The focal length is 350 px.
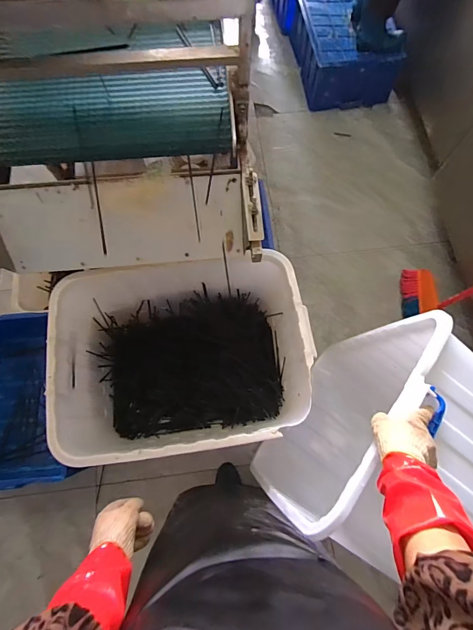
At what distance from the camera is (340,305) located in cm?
139.2

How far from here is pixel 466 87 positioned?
133.7cm

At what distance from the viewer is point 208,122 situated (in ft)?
2.82

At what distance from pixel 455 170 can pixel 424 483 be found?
1.15m

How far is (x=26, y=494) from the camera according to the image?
3.825 feet

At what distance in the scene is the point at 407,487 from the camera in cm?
46.9

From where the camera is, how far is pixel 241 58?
77.8 centimetres

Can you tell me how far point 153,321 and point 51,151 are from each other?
59.7cm

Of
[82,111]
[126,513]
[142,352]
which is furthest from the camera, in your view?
[142,352]

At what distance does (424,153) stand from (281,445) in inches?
55.19

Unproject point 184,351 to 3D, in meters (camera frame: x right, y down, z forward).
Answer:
(-0.189, 0.130, 1.261)

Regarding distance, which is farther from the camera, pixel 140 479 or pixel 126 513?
pixel 140 479

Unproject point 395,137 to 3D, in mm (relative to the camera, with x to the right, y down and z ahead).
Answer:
(737, -822, 1622)

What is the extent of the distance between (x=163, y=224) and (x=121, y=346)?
52.0 cm

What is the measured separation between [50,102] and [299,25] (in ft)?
4.42

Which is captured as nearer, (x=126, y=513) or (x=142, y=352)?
(x=126, y=513)

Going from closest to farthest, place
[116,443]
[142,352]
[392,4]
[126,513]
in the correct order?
[126,513], [116,443], [142,352], [392,4]

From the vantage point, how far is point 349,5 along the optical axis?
155.2 cm

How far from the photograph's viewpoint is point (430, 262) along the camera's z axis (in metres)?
1.39

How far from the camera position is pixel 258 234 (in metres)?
0.86

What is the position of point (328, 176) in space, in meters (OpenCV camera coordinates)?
(0.422, -0.636, 1.608)

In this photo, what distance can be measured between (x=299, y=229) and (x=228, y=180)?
28.09 inches

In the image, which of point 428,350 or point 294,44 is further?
point 294,44
